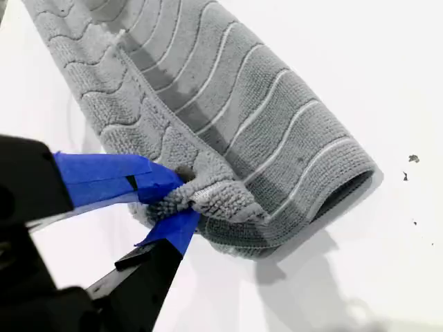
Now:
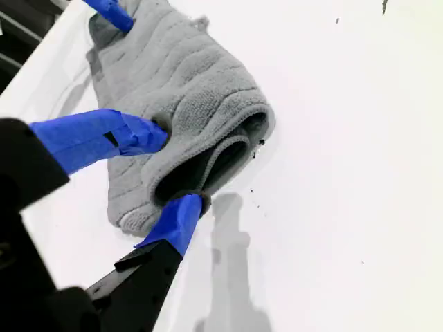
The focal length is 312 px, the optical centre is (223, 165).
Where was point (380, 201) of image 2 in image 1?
out of view
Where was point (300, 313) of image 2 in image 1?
out of view
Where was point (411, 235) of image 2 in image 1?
out of view
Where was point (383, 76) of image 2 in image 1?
out of view
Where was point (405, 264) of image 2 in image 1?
out of view
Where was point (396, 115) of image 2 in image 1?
out of view
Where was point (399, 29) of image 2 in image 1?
out of view
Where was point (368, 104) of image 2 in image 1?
out of view
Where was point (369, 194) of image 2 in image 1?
out of view
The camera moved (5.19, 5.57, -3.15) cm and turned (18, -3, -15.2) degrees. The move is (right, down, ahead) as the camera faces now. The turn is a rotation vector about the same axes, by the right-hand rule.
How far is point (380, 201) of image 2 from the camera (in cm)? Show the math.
In image 1: out of view, so can't triangulate
Depth ~ 11.3 cm
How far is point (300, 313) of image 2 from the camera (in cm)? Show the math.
In image 1: out of view, so can't triangulate
Depth ~ 11.7 cm
